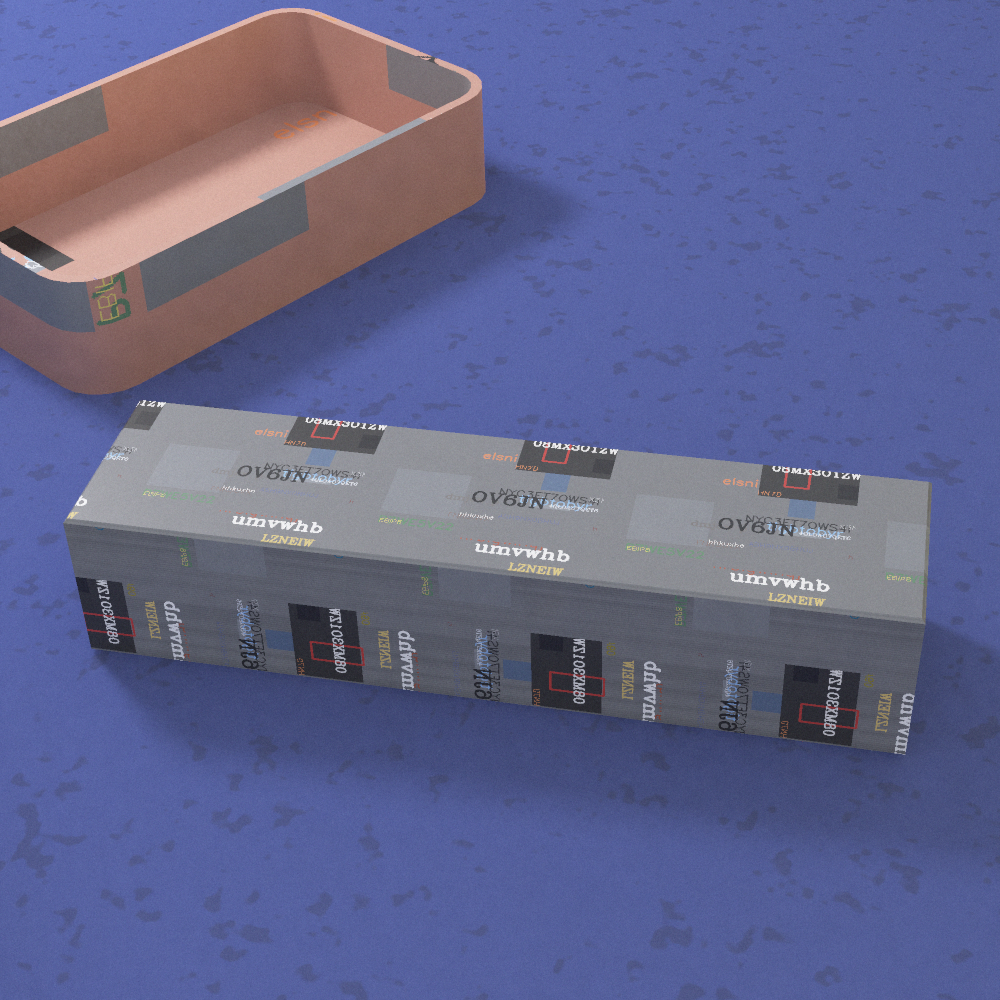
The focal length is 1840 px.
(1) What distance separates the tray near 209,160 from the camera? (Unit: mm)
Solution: 577 millimeters
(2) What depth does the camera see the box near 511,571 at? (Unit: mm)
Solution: 366 millimeters
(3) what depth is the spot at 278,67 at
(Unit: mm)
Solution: 599 millimeters
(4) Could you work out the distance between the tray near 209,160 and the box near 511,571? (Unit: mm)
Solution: 261 millimeters
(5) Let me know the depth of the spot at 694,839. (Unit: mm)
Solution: 358 millimeters
